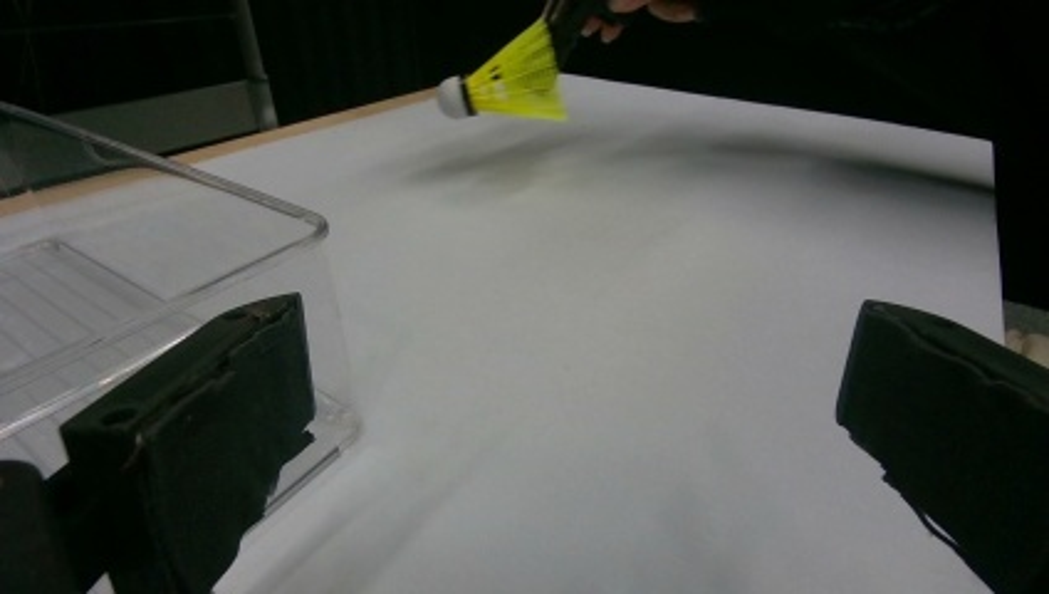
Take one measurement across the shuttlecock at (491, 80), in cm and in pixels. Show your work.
Real span ≈ 7.8 cm
Edge pixels: (440, 89), (557, 69)
Span in pixels = √((557 − 440)² + (89 − 69)²) = 119 px
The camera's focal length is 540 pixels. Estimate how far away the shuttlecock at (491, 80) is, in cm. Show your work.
Distance from the camera = focal length × real span ÷ span in pixels = 540 × 7.8 ÷ 119 = 35.4 cm
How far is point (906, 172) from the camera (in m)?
0.422
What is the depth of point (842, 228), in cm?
33.4
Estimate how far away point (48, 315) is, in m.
0.244
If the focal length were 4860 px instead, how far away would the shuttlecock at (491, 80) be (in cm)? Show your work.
Distance from the camera = focal length × real span ÷ span in pixels = 4860 × 7.8 ÷ 119 = 318.6 cm
